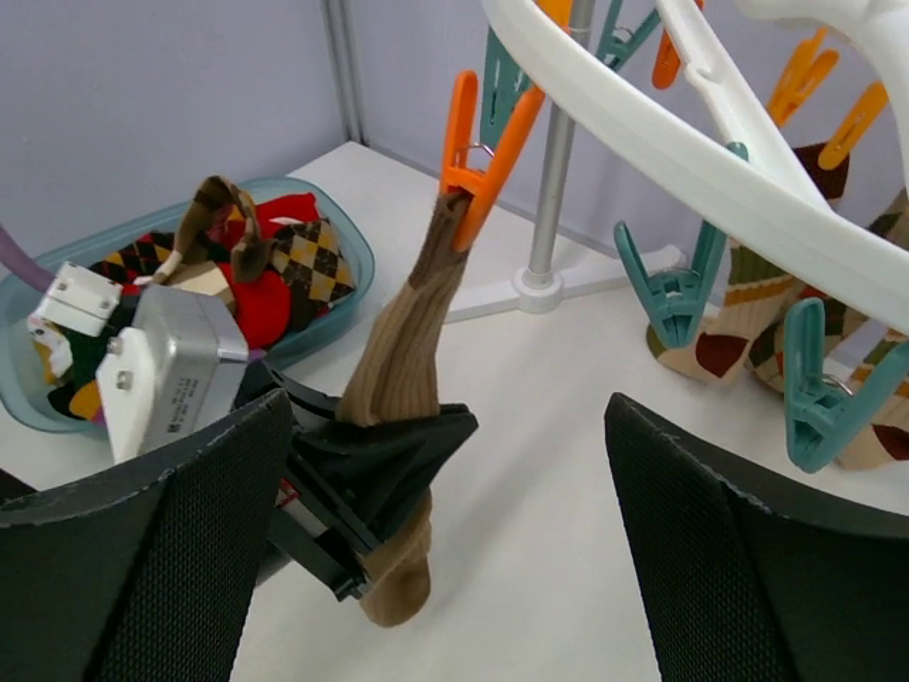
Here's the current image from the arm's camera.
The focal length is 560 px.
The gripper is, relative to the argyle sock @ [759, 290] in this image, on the left.
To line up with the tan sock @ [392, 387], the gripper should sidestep left.
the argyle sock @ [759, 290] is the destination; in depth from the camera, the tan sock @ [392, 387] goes farther
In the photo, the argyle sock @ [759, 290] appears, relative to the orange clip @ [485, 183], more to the right.
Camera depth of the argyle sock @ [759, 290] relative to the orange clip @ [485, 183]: farther.
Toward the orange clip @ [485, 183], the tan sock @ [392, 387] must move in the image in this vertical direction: up.
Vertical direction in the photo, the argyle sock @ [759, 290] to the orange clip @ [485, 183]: up.
